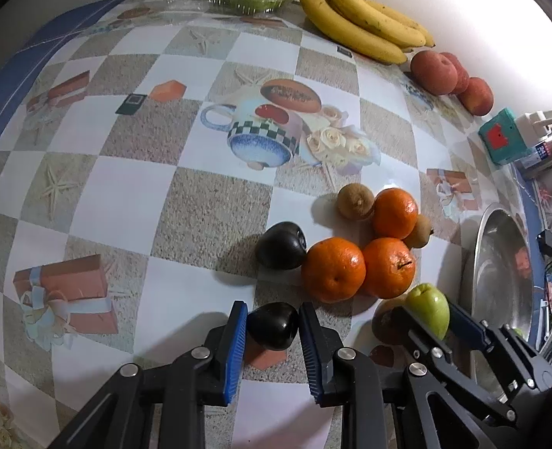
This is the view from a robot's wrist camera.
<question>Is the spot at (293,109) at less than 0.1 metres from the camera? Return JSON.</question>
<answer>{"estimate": false}</answer>
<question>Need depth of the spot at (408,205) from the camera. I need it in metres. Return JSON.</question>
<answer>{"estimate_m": 0.141}</answer>
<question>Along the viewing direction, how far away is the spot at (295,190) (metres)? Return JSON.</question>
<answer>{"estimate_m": 0.161}</answer>
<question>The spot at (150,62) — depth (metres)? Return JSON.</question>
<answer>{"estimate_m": 0.166}</answer>
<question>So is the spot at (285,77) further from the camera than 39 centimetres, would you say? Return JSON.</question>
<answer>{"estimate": false}</answer>
